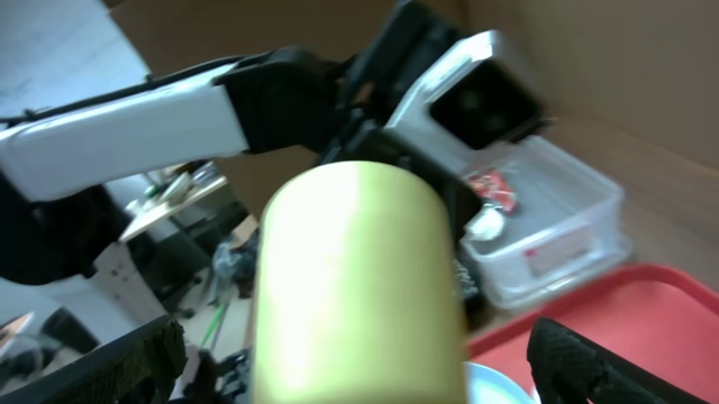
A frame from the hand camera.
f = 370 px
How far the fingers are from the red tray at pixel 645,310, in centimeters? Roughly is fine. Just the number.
45
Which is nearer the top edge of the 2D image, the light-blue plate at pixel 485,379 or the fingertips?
the fingertips
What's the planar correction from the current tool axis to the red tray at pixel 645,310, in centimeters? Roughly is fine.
right by 32; down by 20
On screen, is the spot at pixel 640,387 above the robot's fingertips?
no
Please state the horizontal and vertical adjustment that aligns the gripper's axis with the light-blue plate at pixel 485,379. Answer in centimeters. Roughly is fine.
right by 15; down by 29
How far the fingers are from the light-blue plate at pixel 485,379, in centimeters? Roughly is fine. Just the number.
39
